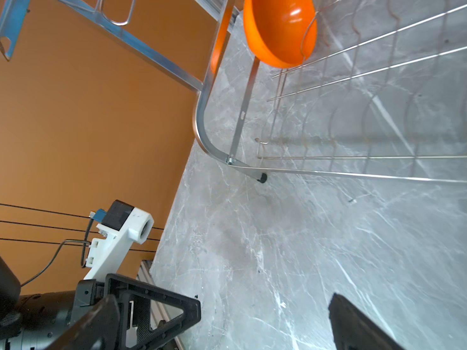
Would the hand remain short of the plain orange bowl near column 279, row 29 following a 4.6 in forward move along its axis?
Options: No | Yes
Answer:
Yes
What is the two-direction offset between the gripper axis and the plain orange bowl near column 279, row 29?
Options: 3.2 in to the left and 5.3 in down | 3.2 in to the right and 5.3 in down | 3.2 in to the right and 5.3 in up | 3.2 in to the left and 5.3 in up
Answer:
3.2 in to the right and 5.3 in up
